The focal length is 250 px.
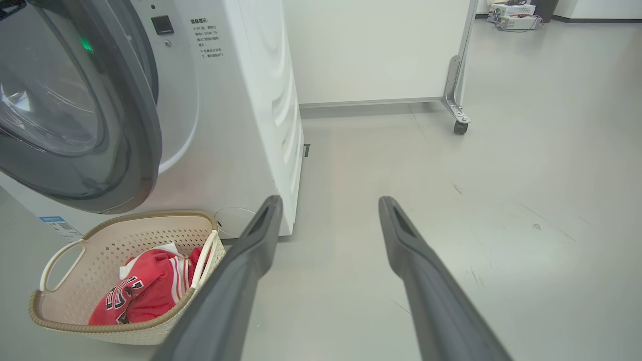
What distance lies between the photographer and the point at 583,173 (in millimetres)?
651

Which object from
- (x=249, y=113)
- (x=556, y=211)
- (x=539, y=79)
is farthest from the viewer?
(x=539, y=79)

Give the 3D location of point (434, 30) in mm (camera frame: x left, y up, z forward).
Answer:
(-369, 474, 771)

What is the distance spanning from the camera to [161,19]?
0.287 metres

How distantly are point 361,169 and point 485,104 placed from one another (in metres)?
0.691

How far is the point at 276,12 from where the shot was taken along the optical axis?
1.660 ft

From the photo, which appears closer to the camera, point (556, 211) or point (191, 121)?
point (191, 121)

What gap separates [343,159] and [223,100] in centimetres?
51.0

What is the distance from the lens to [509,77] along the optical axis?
1.211 metres

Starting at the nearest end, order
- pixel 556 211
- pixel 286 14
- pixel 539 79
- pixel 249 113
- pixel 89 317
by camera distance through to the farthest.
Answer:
pixel 249 113, pixel 89 317, pixel 556 211, pixel 286 14, pixel 539 79

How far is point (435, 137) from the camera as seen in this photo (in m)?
0.856

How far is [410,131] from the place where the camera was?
35.52 inches

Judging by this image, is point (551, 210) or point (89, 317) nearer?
point (89, 317)

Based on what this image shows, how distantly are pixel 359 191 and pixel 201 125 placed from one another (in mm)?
442

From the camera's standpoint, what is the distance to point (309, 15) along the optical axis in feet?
2.503

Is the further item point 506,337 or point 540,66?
point 540,66

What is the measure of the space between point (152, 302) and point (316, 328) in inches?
10.55

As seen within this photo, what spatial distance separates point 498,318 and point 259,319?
41.4cm

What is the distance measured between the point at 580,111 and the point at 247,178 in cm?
126.4

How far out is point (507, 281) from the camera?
0.454m

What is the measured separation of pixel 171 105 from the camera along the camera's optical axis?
0.359 m

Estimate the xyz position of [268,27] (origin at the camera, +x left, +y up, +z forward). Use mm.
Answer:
(88, 268, 430)

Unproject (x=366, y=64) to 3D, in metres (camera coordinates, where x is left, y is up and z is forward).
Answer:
(-0.168, 0.400, 0.859)
